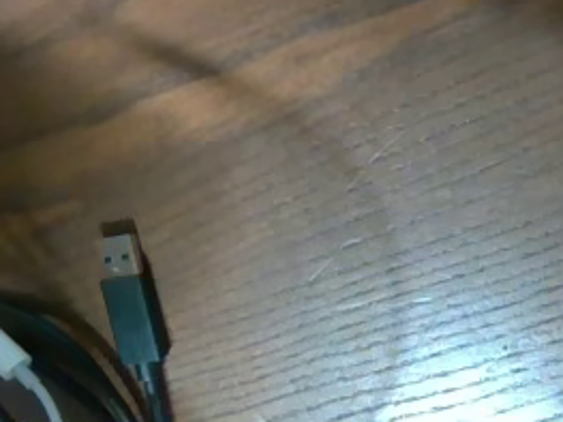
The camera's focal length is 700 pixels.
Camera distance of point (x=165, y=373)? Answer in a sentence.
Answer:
Point (x=165, y=373) sits about 22 cm away.
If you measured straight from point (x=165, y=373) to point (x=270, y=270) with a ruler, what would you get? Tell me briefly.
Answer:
Close to 5 cm.
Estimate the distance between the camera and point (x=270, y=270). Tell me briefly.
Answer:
20 cm from the camera.
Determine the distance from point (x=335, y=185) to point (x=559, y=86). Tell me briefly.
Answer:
6 cm or so.
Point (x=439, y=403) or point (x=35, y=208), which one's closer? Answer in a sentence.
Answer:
Point (x=439, y=403) is closer.
